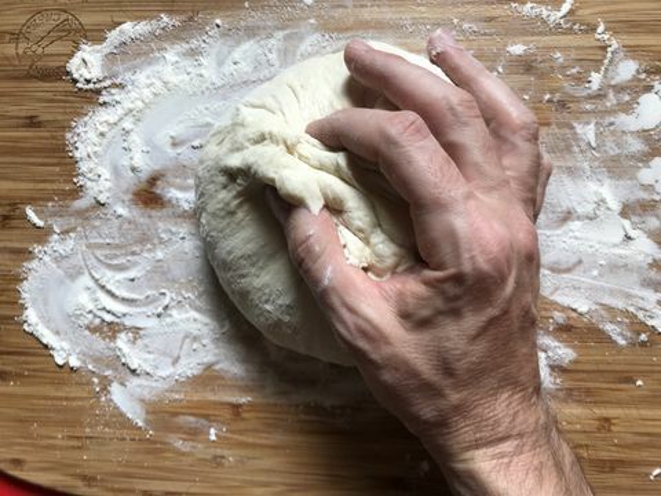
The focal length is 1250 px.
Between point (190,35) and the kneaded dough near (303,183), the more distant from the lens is point (190,35).
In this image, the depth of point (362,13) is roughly 0.775 meters.
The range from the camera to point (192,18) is 0.777 meters.
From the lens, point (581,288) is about 0.752 meters away.
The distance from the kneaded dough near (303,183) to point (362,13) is 0.166 meters.
